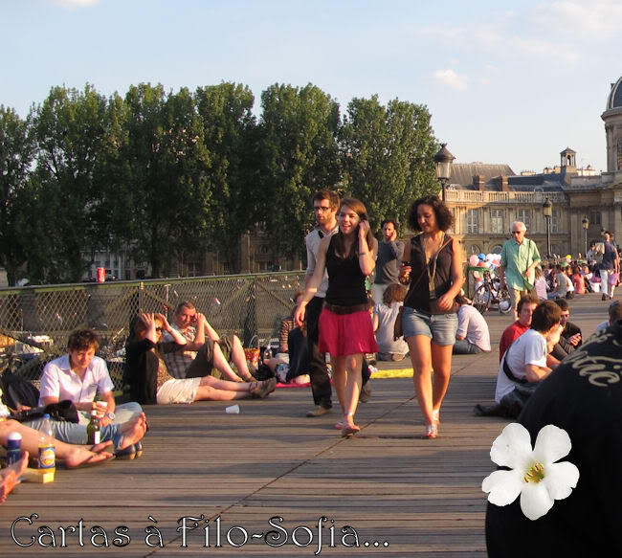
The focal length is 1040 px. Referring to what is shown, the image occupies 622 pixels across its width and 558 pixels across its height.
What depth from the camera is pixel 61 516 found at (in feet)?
19.2

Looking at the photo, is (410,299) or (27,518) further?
(410,299)

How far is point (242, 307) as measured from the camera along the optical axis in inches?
597

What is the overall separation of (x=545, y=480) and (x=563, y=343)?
9061mm

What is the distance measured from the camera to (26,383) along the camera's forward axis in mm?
8922

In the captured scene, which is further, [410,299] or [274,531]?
[410,299]

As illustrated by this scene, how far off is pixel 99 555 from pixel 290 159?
63.3 metres

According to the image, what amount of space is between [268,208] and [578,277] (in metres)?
32.3

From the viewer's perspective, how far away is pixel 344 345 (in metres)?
8.58

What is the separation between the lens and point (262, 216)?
67.1 m

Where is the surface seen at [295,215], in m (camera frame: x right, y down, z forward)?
(-1.00, -4.00, 65.75)

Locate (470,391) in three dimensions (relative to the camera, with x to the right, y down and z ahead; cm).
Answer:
(173, 123, 1127)

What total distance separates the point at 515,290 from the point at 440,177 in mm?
8528

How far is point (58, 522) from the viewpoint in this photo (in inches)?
225

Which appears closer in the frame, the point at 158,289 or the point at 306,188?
the point at 158,289

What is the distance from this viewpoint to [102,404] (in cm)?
807

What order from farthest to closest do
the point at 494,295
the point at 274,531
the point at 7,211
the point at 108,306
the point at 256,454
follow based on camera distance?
the point at 7,211 → the point at 494,295 → the point at 108,306 → the point at 256,454 → the point at 274,531

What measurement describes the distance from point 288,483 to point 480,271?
2429cm

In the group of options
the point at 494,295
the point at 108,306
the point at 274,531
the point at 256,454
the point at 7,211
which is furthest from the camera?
the point at 7,211

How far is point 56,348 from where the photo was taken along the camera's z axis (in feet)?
36.2

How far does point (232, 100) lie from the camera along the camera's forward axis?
6731cm

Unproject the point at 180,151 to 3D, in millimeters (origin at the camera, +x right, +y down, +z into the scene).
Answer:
(-8106, -7898, 64375)

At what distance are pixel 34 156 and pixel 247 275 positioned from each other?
49.1 m
